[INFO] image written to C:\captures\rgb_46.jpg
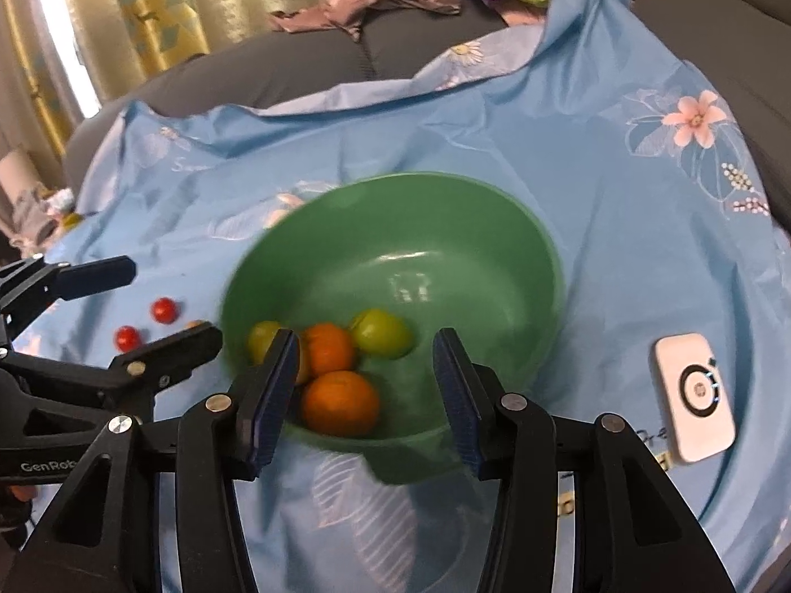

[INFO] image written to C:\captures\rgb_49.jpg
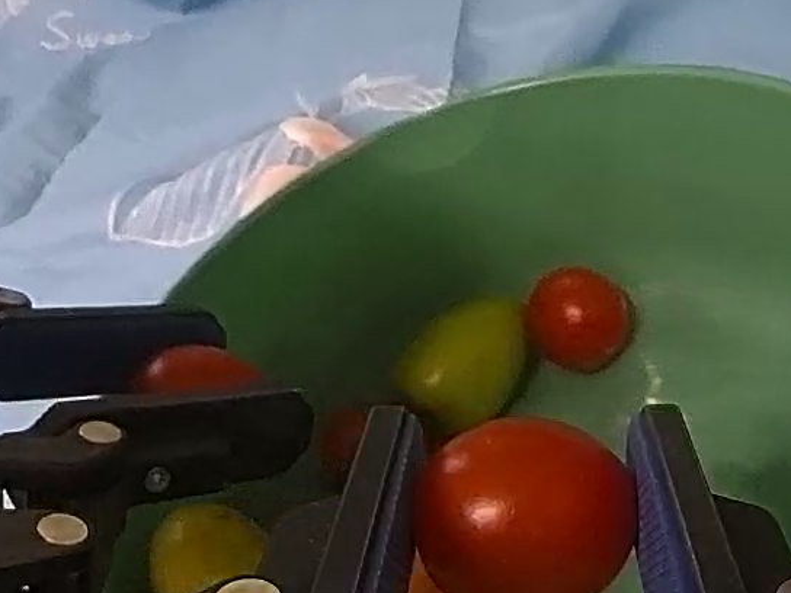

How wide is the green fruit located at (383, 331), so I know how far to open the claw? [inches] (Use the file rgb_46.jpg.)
1.8 inches.
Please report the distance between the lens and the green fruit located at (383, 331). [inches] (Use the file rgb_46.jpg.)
8.7 inches.
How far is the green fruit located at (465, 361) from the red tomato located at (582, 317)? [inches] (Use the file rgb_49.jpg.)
1.4 inches.
